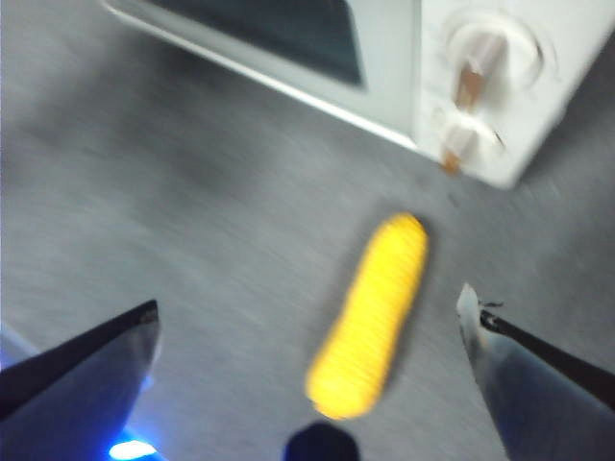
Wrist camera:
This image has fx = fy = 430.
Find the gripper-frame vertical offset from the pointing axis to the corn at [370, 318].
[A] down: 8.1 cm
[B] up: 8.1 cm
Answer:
[A] down: 8.1 cm
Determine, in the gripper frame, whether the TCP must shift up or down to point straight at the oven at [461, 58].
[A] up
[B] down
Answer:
[A] up
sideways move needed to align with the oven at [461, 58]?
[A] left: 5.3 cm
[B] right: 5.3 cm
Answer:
[B] right: 5.3 cm
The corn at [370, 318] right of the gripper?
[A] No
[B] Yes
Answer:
[B] Yes
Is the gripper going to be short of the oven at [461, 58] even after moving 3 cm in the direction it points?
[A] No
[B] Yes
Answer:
[B] Yes
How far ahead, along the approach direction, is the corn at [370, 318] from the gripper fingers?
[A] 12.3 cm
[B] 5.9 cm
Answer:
[A] 12.3 cm
